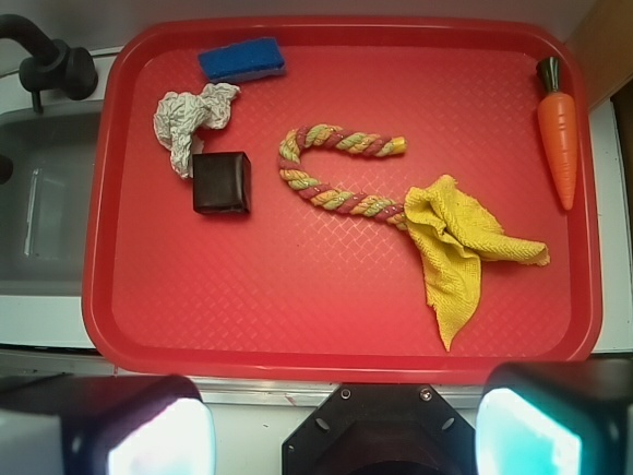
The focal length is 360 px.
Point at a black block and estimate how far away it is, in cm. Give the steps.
Location: (221, 181)
Endpoints: (221, 153), (221, 213)
Size in pixels = 213 - 153 = 60 px
Physical size ≈ 5.0 cm
Depth = focal length · physical size / size in pixels = 360 · 5.0 / 60 = 30.0 cm
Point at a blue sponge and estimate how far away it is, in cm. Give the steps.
Location: (241, 60)
Endpoints: (201, 69), (282, 54)
Size in pixels = √((282 - 201)² + (69 - 54)²) = 82 px
Physical size ≈ 7.6 cm
Depth = focal length · physical size / size in pixels = 360 · 7.6 / 82 = 33.4 cm
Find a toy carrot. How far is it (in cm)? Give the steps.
Location: (560, 135)
Endpoints: (540, 134), (576, 132)
Size in pixels = √((576 - 540)² + (134 - 132)²) = 36 px
Physical size ≈ 2.9 cm
Depth = focal length · physical size / size in pixels = 360 · 2.9 / 36 = 29.0 cm
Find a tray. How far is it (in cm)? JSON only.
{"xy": [329, 296], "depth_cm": 31.4}
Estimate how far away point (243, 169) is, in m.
0.30
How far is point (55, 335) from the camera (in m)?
0.33
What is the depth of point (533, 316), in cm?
30.4
